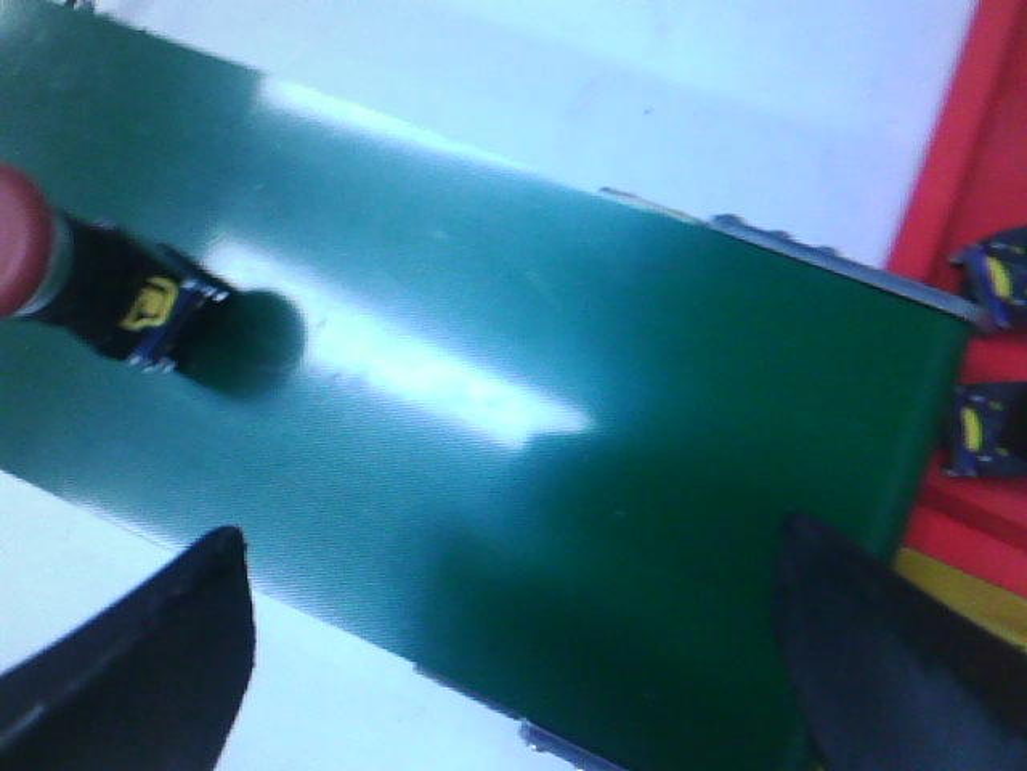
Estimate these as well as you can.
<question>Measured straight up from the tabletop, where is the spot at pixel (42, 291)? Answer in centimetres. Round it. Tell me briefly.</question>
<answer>Its height is 13cm.</answer>
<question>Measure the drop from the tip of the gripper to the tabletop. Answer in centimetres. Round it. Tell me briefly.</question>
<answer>The drop is 18cm.</answer>
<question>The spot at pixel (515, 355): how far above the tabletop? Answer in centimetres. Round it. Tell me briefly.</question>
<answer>Its height is 7cm.</answer>
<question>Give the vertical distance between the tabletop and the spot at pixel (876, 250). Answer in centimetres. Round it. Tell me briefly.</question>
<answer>It's 0cm up.</answer>
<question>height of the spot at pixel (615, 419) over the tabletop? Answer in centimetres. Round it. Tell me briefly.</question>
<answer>It's 7cm up.</answer>
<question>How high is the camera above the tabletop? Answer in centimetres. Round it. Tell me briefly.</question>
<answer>The camera is at 30cm.</answer>
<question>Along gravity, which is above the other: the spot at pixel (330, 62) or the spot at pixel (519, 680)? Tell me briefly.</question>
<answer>The spot at pixel (519, 680) is higher.</answer>
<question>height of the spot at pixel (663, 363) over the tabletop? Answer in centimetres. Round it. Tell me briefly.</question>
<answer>It's 7cm up.</answer>
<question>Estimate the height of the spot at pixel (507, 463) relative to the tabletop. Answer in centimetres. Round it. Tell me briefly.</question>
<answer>It's 7cm up.</answer>
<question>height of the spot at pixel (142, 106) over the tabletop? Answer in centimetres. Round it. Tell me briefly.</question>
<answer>Its height is 7cm.</answer>
